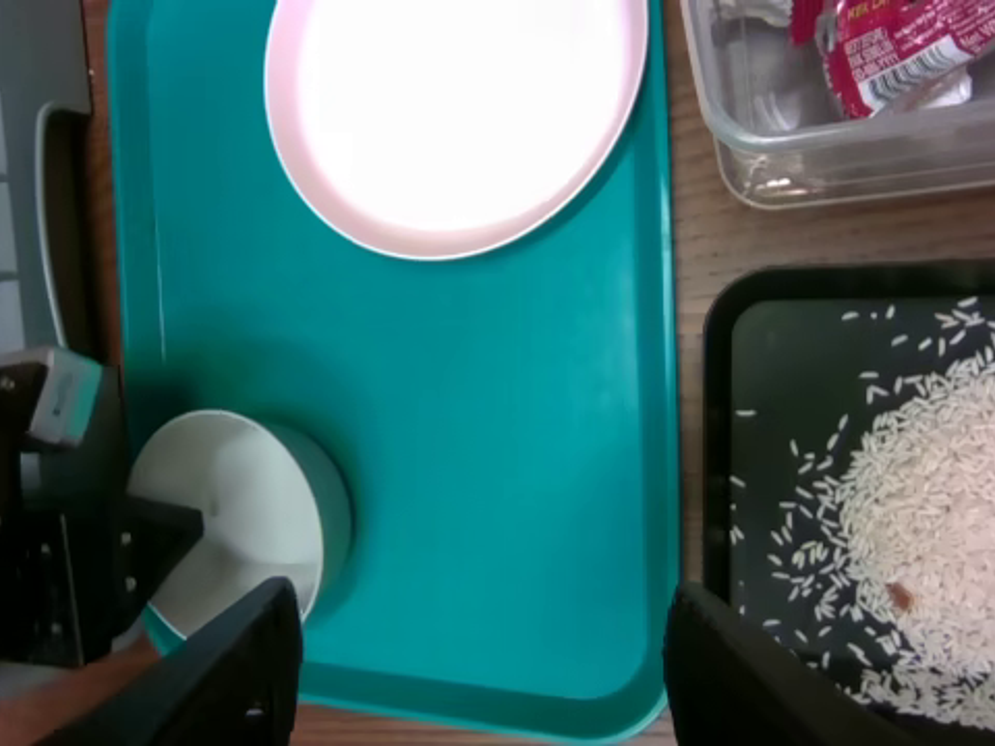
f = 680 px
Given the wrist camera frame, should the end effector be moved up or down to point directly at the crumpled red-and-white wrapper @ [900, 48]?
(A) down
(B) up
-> (B) up
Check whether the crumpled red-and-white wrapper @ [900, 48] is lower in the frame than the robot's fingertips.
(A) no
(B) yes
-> (A) no
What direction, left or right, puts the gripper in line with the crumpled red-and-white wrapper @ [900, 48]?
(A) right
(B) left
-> (A) right
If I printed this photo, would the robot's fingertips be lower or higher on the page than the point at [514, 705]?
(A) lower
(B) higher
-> (B) higher
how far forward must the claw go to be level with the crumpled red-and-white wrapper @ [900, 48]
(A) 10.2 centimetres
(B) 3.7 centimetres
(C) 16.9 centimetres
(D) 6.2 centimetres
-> (C) 16.9 centimetres
